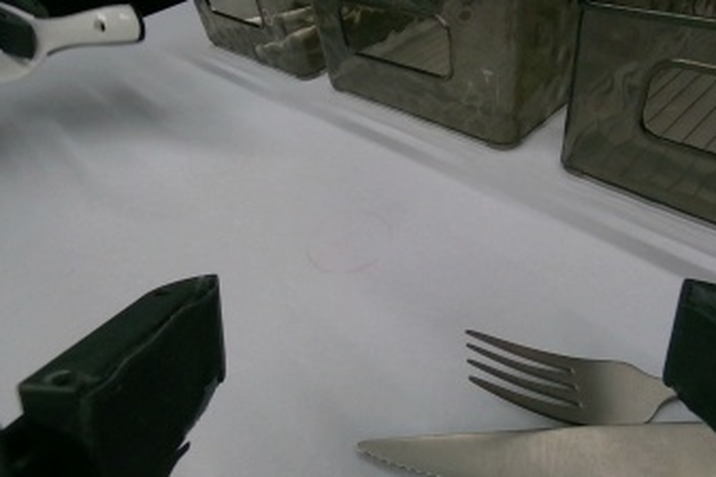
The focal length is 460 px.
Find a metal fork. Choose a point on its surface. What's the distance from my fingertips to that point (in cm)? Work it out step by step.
Where the fingertips would meet: pixel (432, 290), depth ≈ 11.2 cm
Metal fork: pixel (597, 390), depth ≈ 14.6 cm
Forward = object depth - fingertip depth = 14.6 - 11.2 = 3.4 cm
Right of the fingertips ≈ 5.5 cm
Down from the fingertips ≈ 3.4 cm
Distance = sqrt(forward^2 + right^2 + down^2) = sqrt(3.4^2 + 5.5^2 + 3.4^2) = 7.3 cm
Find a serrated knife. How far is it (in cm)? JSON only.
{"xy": [646, 463], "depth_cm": 12.8}
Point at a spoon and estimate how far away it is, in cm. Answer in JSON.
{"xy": [109, 26], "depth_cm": 25.4}
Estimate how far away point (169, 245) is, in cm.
23.0
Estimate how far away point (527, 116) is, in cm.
23.5
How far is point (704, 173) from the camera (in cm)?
17.6
